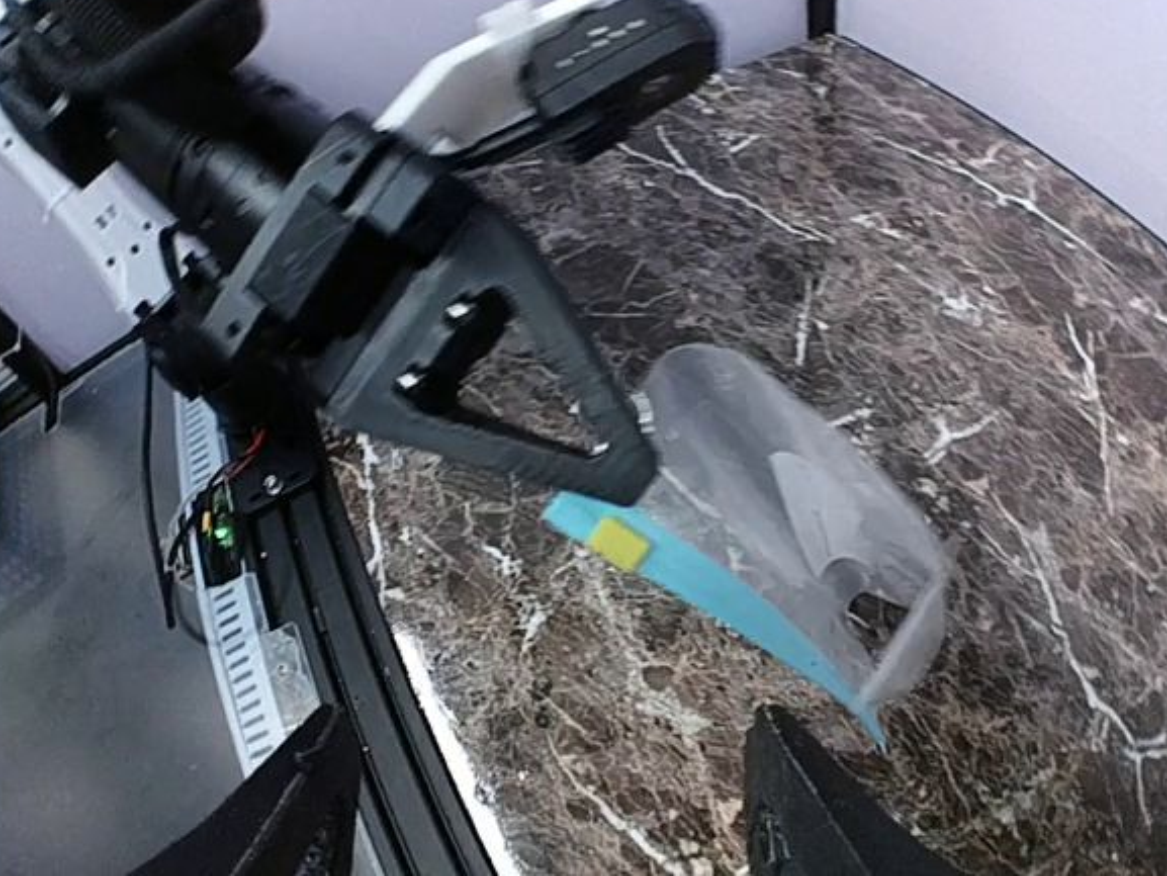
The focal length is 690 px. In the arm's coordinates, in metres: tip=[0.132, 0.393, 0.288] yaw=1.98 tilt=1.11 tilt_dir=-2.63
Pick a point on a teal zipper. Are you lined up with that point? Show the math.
Teal zipper: pixel (731, 603)
Spot straight below the gripper: (657, 816)
Offset right in the image ≈ 0.034 m
Offset up in the image ≈ 0.048 m
Image right, in the arm's axes = (cos(yaw), sin(yaw)) = (cos(1.98), sin(1.98)) = (-0.398, 0.917)
Image up, in the arm's axes = (-sin(yaw), cos(yaw)) = (-0.917, -0.398)
Move = offset right * image right + offset up * image up = 0.034 * (-0.398, 0.917) + 0.048 * (-0.917, -0.398) = (-0.058, 0.012) m
Target = tip + move = (0.132, 0.393) + (-0.058, 0.012) = (0.074, 0.405) m
Distance to move = sqrt((-0.058)^2 + 0.012^2) = 0.059 m
Lined up (within 0.02 m)? 0.059 >= 0.02, so no
